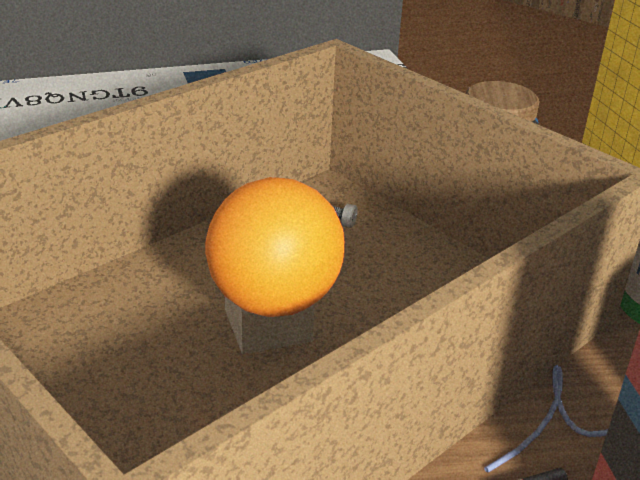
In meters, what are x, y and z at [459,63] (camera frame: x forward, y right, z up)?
(3.398, 0.549, 0.694)

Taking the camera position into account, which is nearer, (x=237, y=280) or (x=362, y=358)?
(x=362, y=358)

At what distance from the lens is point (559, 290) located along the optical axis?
52.4 cm

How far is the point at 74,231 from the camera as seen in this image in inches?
24.29

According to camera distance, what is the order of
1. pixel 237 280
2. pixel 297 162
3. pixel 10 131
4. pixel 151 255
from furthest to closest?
pixel 10 131 > pixel 297 162 > pixel 151 255 > pixel 237 280

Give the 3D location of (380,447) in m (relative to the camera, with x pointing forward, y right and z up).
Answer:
(0.452, 0.032, -0.108)

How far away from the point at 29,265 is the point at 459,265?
317mm

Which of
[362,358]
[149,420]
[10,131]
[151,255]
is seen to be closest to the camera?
[362,358]

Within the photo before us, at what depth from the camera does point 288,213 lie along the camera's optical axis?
19.03 inches

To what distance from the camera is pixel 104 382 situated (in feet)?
1.786

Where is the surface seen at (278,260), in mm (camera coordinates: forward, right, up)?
(479, -23, -11)

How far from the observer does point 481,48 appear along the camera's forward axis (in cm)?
354.0

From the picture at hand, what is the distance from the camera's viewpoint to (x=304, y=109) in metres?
0.726

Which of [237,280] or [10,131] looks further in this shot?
[10,131]

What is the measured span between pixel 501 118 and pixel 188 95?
22.8 cm

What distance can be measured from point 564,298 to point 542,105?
2696 mm

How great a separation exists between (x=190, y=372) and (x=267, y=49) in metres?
0.536

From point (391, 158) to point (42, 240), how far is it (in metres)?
0.286

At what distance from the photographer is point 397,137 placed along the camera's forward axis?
0.703m

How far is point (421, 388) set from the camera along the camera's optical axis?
0.454 meters

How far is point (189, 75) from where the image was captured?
0.954 metres

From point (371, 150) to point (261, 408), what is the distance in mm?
398

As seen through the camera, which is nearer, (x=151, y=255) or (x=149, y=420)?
(x=149, y=420)
